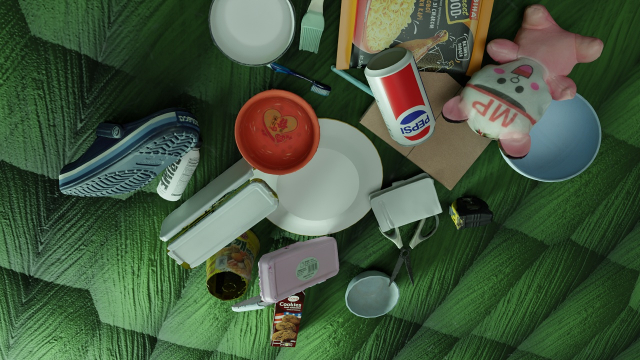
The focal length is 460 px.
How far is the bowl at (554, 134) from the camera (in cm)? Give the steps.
Edge pixels: (591, 105), (524, 176)
Physical span ≈ 15.6 cm
Apparent span = sqrt((591 - 524)^2 + (176 - 105)^2) = 98 px
Distance from the camera = focal length * physical span / apparent span = 460 * 15.6 / 98 = 73.2 cm
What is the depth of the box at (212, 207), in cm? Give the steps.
Edge pixels: (169, 256), (265, 182)
Physical span ≈ 20.1 cm
Apparent span = sqrt((265 - 169)^2 + (256 - 182)^2) = 121 px
Distance from the camera = focal length * physical span / apparent span = 460 * 20.1 / 121 = 76.4 cm
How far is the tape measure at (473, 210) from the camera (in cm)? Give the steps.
Edge pixels: (448, 212), (492, 212)
Physical span ≈ 7.8 cm
Apparent span = 492 - 448 = 44 px
Distance from the camera = focal length * physical span / apparent span = 460 * 7.8 / 44 = 81.5 cm
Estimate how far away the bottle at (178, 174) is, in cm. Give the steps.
Edge pixels: (199, 140), (167, 200)
Physical span ≈ 10.9 cm
Apparent span = sqrt((199 - 167)^2 + (200 - 140)^2) = 68 px
Distance from the camera = focal length * physical span / apparent span = 460 * 10.9 / 68 = 73.7 cm
